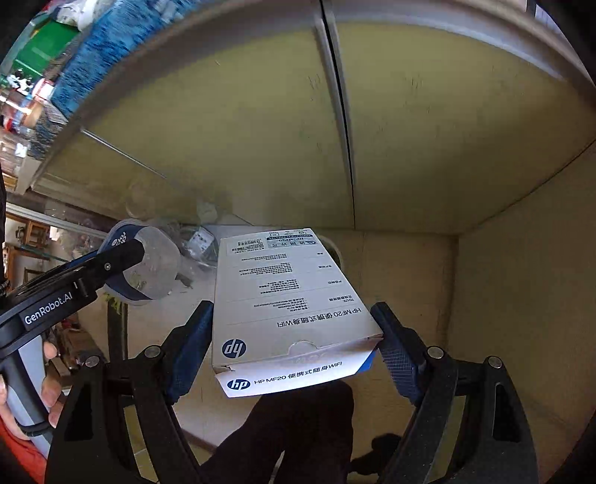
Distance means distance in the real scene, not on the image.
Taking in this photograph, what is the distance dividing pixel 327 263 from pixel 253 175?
0.227 m

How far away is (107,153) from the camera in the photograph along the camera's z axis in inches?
8.85

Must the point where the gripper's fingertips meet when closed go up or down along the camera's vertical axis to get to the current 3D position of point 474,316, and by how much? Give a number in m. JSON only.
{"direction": "down", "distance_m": 0.130}

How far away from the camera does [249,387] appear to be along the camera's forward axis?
8.8 centimetres

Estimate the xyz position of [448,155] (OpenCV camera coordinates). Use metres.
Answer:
(0.164, -0.095, 0.186)

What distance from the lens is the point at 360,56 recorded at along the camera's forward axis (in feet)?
0.335

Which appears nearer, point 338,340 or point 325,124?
point 338,340

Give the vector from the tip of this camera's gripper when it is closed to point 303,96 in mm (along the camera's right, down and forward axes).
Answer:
(8, -154, 23)

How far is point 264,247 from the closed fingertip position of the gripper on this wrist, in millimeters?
47

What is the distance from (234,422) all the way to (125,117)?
971 mm

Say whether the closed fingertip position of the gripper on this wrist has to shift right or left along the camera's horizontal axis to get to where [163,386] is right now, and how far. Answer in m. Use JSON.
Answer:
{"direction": "left", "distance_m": 0.043}

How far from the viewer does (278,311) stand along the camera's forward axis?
0.341ft

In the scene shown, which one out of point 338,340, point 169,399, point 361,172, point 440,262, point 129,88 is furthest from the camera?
point 440,262

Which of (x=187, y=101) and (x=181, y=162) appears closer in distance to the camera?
(x=187, y=101)

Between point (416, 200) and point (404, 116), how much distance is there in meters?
0.211

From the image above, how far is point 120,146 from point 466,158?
411mm

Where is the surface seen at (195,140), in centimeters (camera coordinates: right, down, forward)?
(-10.8, -11.8, 22.3)

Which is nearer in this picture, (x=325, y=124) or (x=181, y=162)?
(x=325, y=124)

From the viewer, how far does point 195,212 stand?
1.960 feet

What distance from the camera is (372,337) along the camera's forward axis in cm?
9.0

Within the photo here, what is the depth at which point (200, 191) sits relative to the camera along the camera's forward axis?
1.312 ft

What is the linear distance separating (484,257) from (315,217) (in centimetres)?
42.0

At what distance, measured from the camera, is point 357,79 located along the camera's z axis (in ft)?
0.406

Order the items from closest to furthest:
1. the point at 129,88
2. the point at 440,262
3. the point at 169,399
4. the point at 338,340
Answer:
the point at 169,399, the point at 338,340, the point at 129,88, the point at 440,262

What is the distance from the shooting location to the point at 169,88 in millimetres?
134

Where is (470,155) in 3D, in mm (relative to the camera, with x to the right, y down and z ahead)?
(186, -94, 171)

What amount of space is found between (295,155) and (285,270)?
0.553 feet
